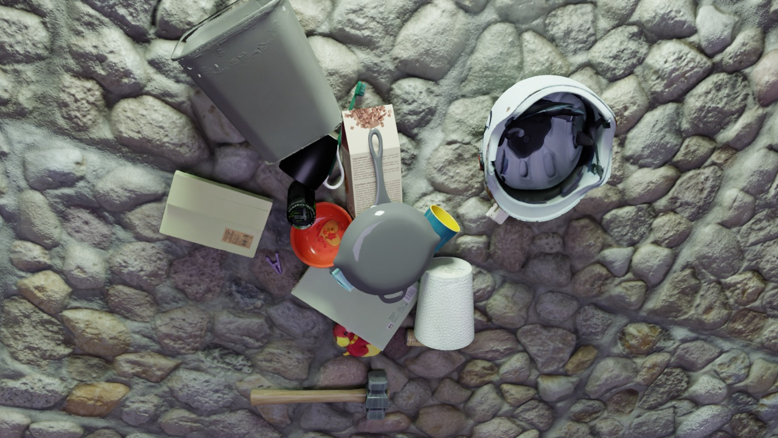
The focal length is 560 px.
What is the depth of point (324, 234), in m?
1.086
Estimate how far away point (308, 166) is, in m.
0.996
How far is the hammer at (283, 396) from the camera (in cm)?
131.3
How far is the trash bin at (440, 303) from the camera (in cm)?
119.1
